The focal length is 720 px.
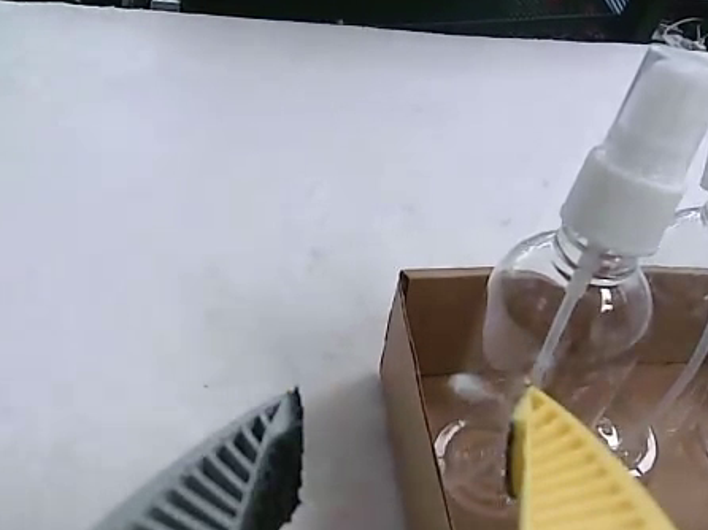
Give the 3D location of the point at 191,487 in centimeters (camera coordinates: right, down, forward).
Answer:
(-2.3, 3.2, 10.3)

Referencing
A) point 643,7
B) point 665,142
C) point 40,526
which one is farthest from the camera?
point 643,7

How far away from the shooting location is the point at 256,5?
0.635m

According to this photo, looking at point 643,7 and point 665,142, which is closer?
point 665,142

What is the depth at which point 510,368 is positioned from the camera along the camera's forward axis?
197 millimetres

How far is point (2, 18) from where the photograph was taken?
0.422 meters

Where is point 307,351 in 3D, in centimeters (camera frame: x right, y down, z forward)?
(-1.8, 3.4, 27.9)

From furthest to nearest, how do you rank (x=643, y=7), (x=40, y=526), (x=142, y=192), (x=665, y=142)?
(x=643, y=7), (x=142, y=192), (x=40, y=526), (x=665, y=142)

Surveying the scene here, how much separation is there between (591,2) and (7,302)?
0.548 metres

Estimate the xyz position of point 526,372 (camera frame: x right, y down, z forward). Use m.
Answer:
(0.046, 0.029, 0.193)

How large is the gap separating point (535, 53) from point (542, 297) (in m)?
0.316

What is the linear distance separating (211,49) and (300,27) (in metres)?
0.062

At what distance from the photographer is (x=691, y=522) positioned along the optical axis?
23.6cm

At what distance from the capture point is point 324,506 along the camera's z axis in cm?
23.9

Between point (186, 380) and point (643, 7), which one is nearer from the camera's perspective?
point (186, 380)

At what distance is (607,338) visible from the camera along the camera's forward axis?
0.174m

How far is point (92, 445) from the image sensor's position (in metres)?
0.245

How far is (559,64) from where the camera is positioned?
44.6cm

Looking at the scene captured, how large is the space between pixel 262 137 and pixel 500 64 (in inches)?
6.53

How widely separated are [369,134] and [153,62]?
13.3 centimetres

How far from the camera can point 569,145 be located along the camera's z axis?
383 mm
